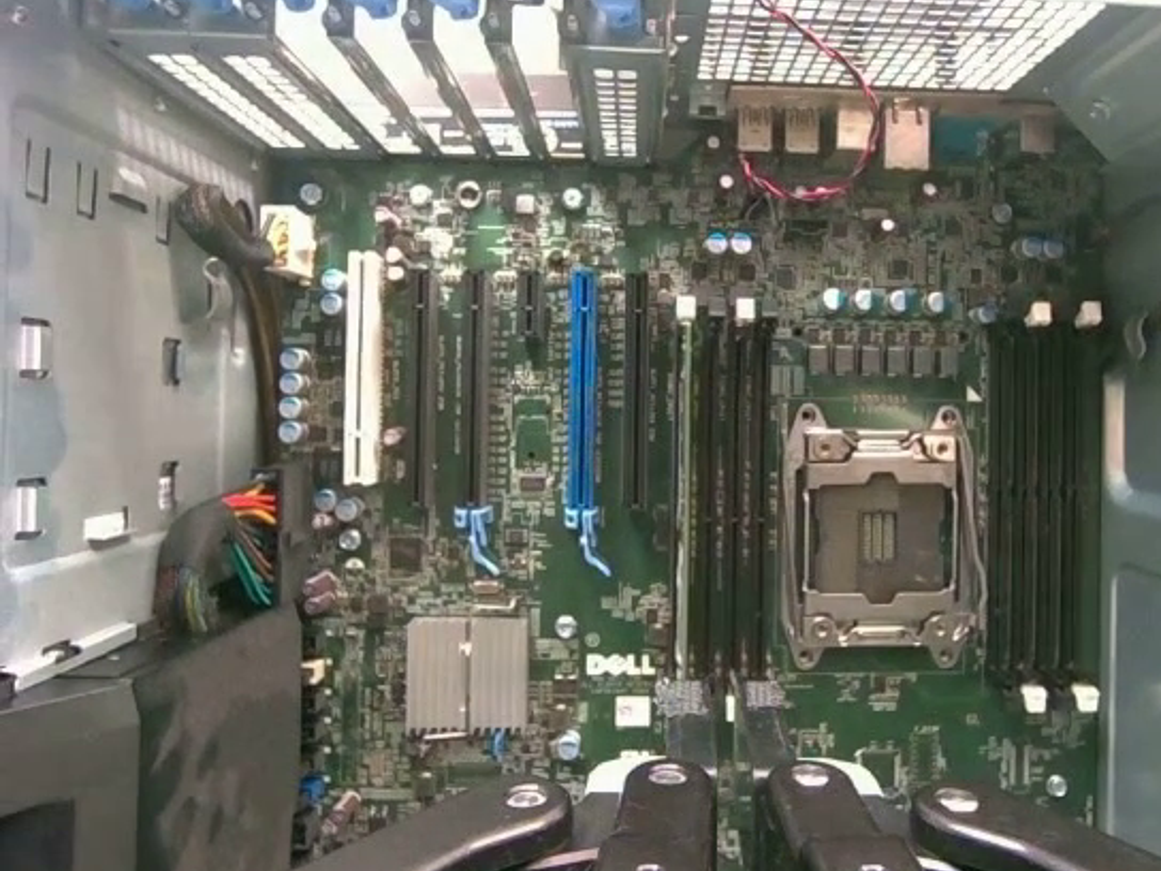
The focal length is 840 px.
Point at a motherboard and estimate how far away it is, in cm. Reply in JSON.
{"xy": [637, 428], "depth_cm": 32.5}
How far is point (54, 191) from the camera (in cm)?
20.8
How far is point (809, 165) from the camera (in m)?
0.331
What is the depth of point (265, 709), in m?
0.269
